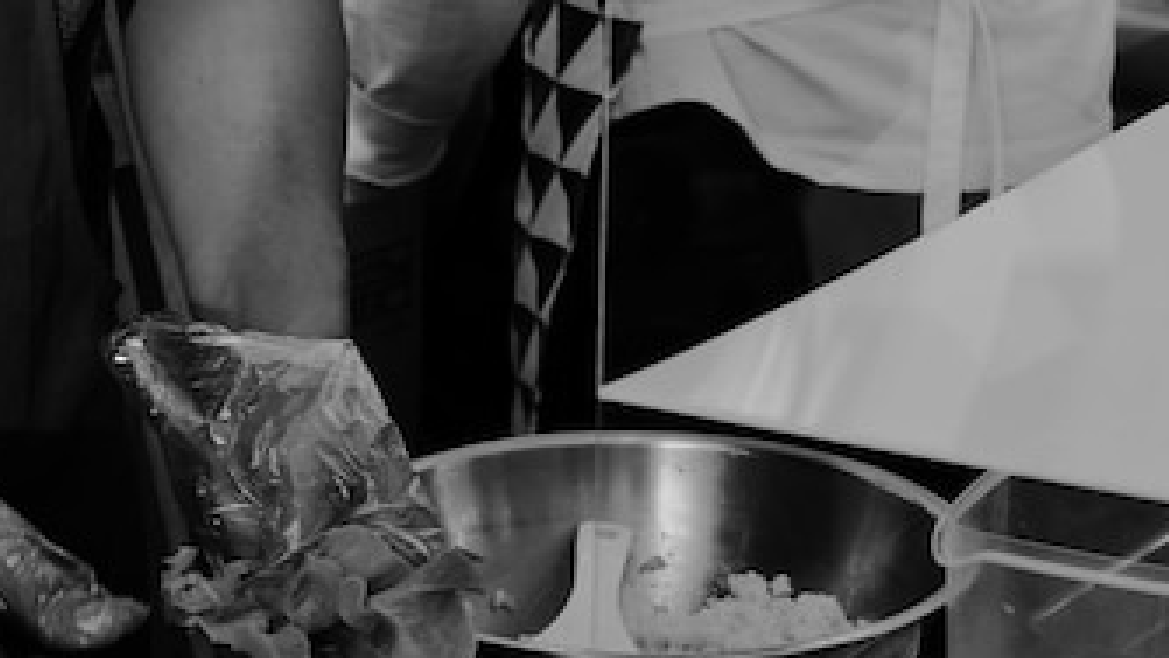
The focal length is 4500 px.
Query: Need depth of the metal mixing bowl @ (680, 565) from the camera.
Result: 1.84m
